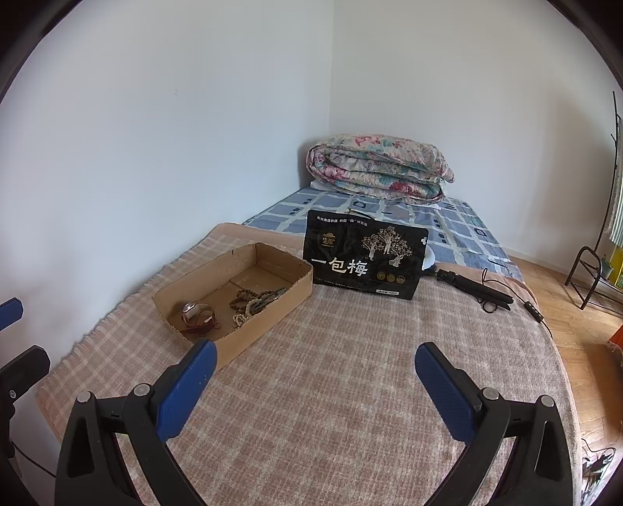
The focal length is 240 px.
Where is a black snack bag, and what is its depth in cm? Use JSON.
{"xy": [353, 252], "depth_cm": 46.1}
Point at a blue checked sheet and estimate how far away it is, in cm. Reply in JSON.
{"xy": [459, 238], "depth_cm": 80.3}
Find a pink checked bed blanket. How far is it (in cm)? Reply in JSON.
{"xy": [323, 413], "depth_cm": 26.6}
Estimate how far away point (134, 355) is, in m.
0.305
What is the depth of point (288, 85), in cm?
83.7
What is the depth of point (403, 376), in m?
0.313
